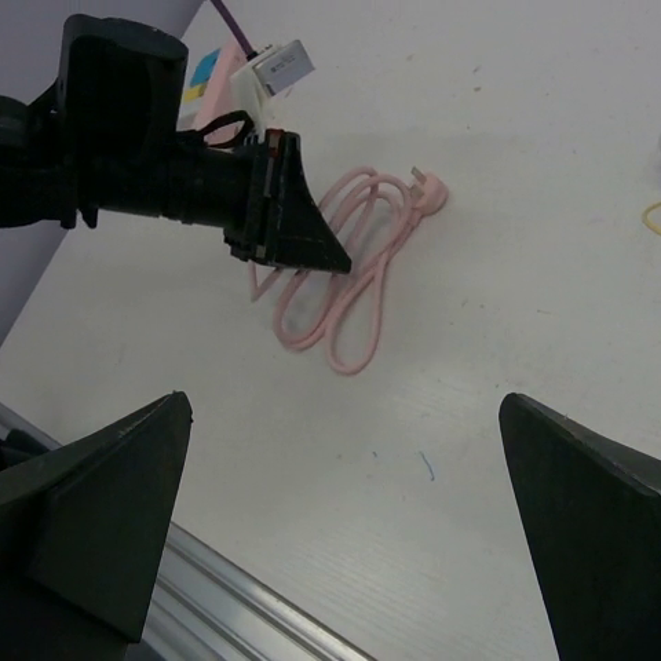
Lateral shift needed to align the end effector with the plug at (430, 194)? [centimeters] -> right 7.3
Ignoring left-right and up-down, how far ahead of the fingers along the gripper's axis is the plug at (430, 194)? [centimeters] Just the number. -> 33.0
